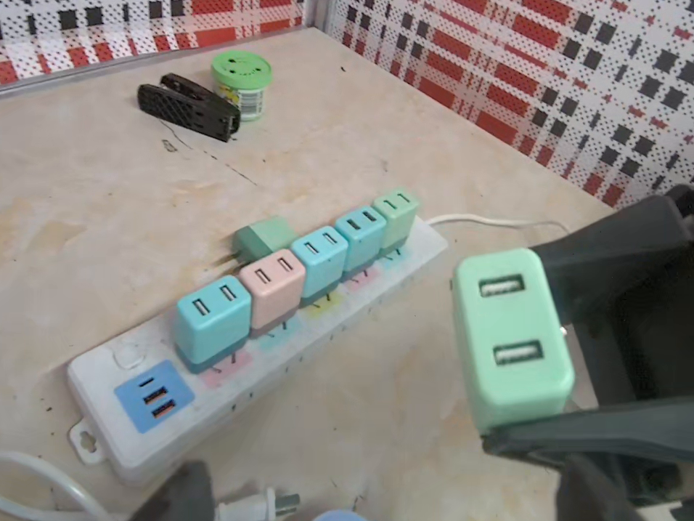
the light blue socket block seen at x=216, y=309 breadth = 5.0 cm.
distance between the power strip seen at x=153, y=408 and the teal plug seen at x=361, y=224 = 17.9 cm.
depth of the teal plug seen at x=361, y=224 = 37.8 cm.
